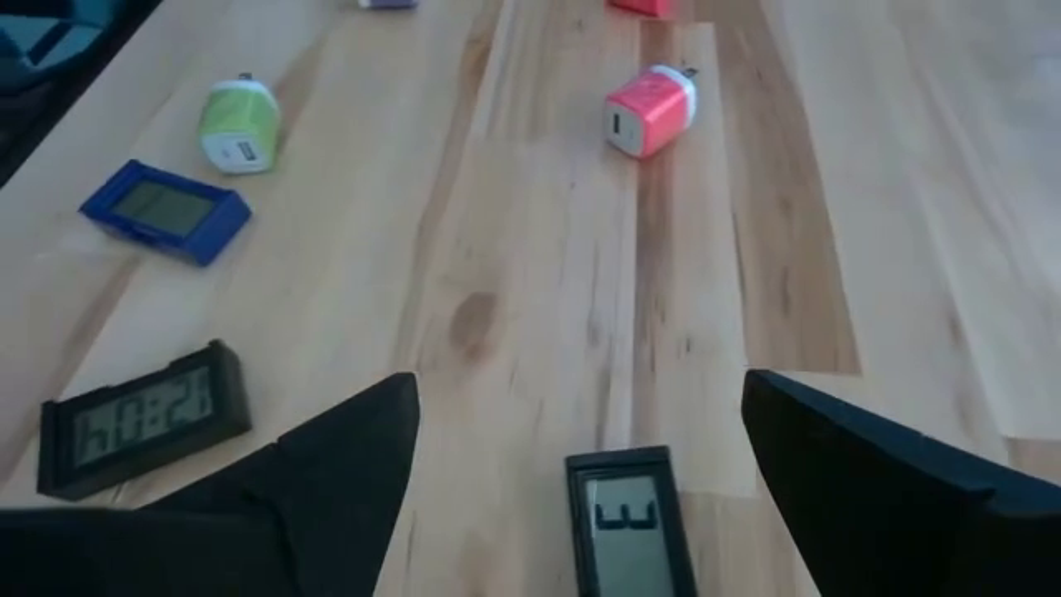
Query: The pink charger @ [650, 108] doesn't move. Which way, right or left, does the blue display need to travel in the image to reach it?
(A) right
(B) left
Result: (A) right
Query: Tell me whether the blue display needs to go down or up in the image to reach the pink charger.
(A) down
(B) up
Result: (B) up
Query: Would the gripper, opening to 2 cm, be too small for the pink charger?
(A) Yes
(B) No
Result: (A) Yes
